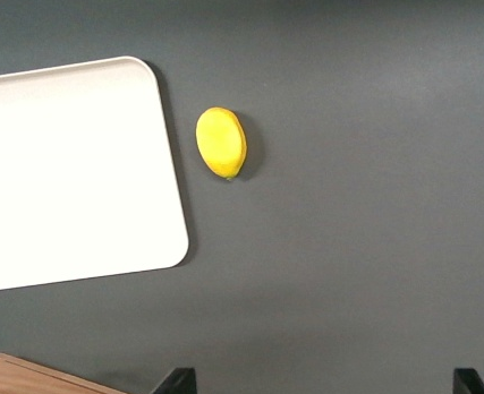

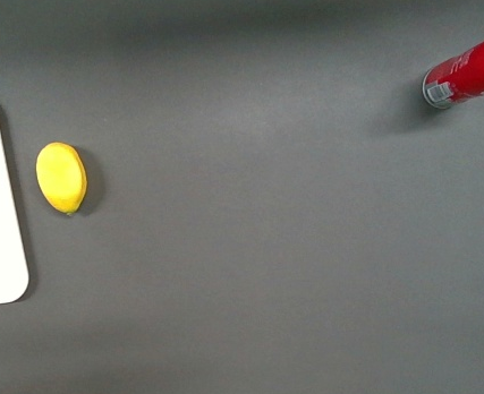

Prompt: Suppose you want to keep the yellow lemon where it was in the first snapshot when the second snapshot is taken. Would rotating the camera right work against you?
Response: yes

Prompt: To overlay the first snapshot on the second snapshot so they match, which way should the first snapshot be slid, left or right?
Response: left

